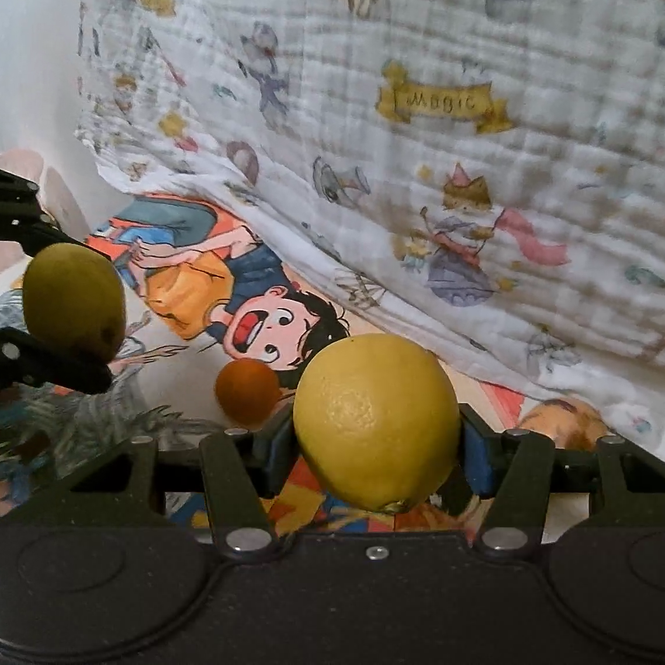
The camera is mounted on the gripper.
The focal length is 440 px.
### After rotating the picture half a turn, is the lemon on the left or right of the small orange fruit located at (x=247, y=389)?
left

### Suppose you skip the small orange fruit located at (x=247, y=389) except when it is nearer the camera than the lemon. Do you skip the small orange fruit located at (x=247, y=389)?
yes

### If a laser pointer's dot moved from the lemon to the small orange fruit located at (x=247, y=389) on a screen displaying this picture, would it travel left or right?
left

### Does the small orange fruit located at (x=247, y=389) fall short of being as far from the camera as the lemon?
no

